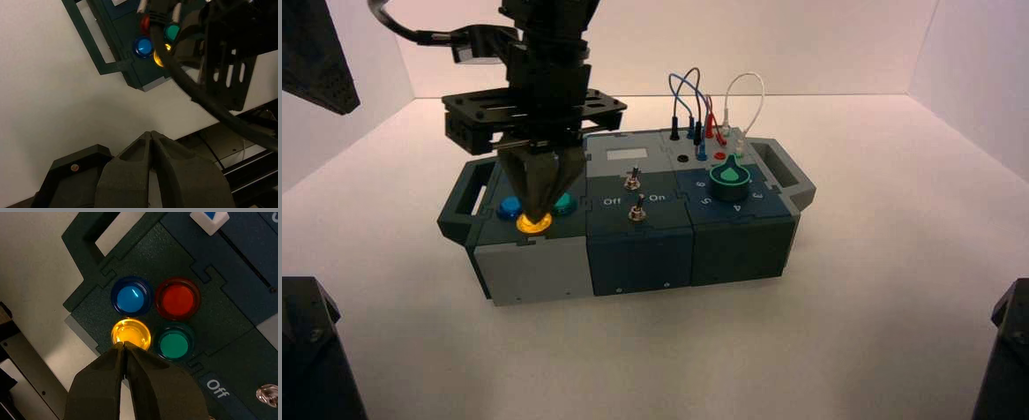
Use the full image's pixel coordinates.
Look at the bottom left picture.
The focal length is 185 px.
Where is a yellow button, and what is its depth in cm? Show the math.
Location: (131, 333)
Opposite edges: (112, 329), (151, 336)
Apparent span = sqrt((151 - 112)^2 + (336 - 329)^2) = 40 px
Actual span ≈ 3.2 cm
Distance = focal length * actual span / apparent span = 185 * 3.2 / 40 = 14.8 cm
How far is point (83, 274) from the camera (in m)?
0.149
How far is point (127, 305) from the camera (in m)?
0.139
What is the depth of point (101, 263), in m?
0.143
